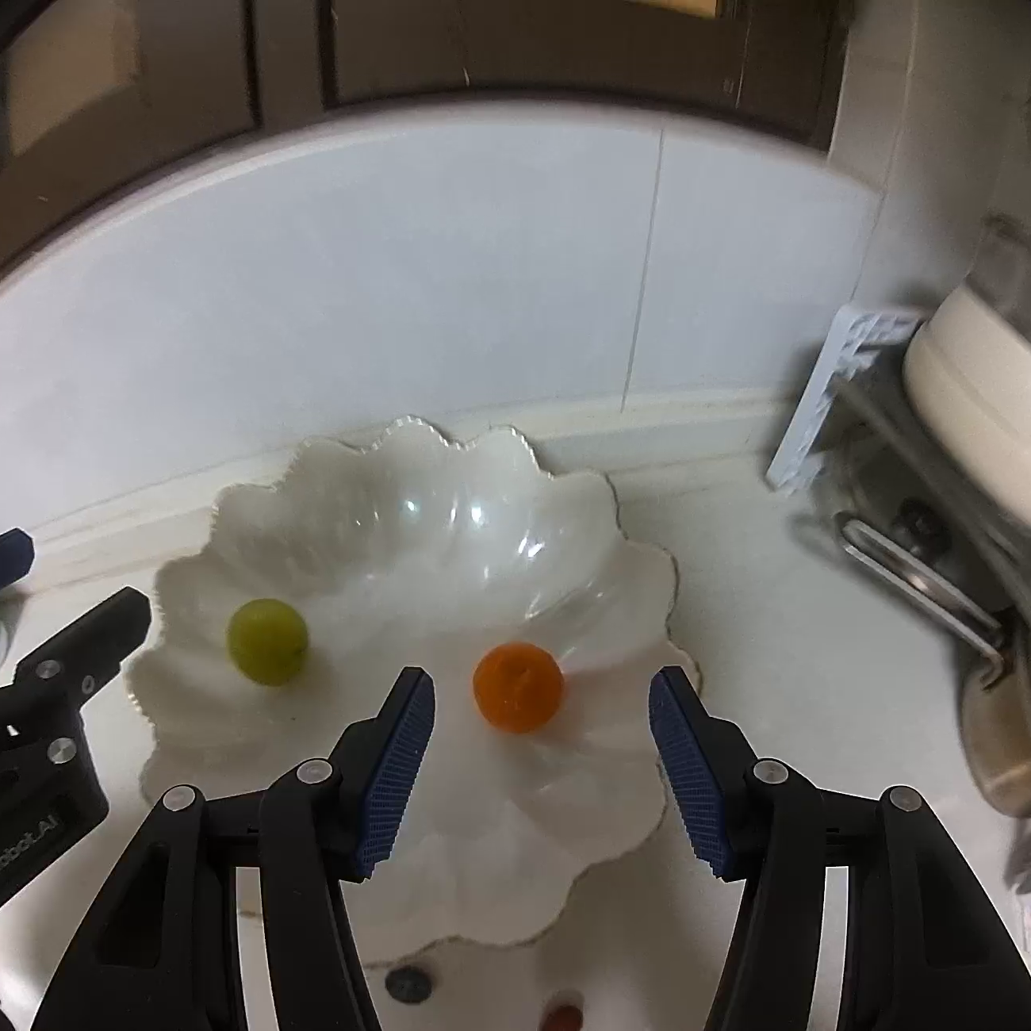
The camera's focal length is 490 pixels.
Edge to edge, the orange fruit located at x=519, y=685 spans 4.4 cm.
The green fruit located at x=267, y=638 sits 22.5 cm from the camera.
